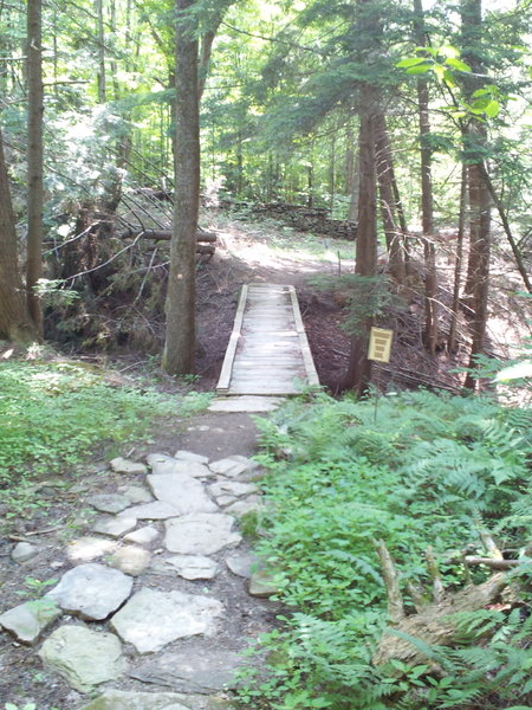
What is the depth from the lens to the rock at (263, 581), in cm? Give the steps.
Edges: (247, 589), (276, 589)
True size across the view ≈ 18.1 cm
Apparent size = 276 - 247 = 29 px
Focal length ≈ 600 px
Depth = focal length · true size / apparent size = 600 · 18.1 / 29 = 374.5 cm
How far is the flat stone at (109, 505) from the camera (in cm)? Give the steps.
Edges: (88, 503), (131, 503)
True size across the view ≈ 35.2 cm
Apparent size = 131 - 88 = 43 px
Depth = focal length · true size / apparent size = 600 · 35.2 / 43 = 491.2 cm
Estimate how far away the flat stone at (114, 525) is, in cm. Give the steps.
Edges: (92, 530), (137, 522)
True size across the view ≈ 33.9 cm
Apparent size = √((137 - 92)² + (530 - 522)²) = 46 px
Depth = focal length · true size / apparent size = 600 · 33.9 / 46 = 442.2 cm
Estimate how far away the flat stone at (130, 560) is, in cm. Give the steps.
Edges: (112, 552), (148, 566)
True size across the view ≈ 26.1 cm
Apparent size = √((148 - 112)² + (566 - 552)²) = 39 px
Depth = focal length · true size / apparent size = 600 · 26.1 / 39 = 401.5 cm
